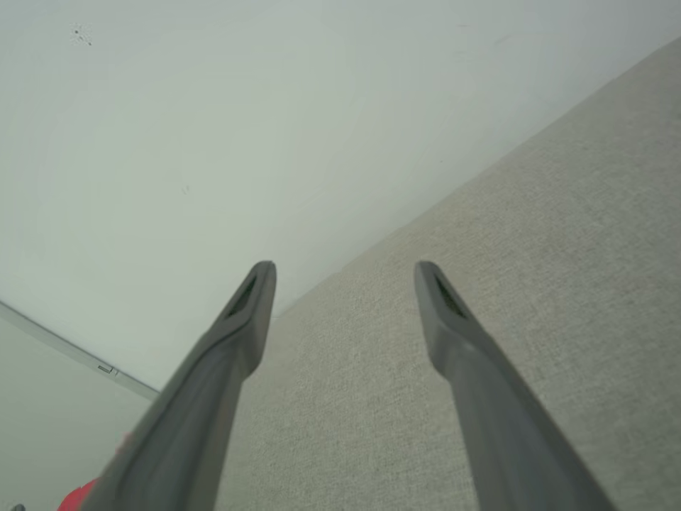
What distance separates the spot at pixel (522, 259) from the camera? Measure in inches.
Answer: The depth is 10.2 inches.
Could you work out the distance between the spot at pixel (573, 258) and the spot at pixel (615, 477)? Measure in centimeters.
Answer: Somewhere around 13.1 centimeters.
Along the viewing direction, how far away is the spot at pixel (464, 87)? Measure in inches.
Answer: The depth is 20.4 inches.
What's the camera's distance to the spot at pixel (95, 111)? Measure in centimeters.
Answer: About 59.6 centimeters from the camera.
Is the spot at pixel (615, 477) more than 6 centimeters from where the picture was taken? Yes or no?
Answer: yes
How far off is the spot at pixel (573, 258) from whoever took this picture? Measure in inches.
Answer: Its depth is about 9.0 inches.
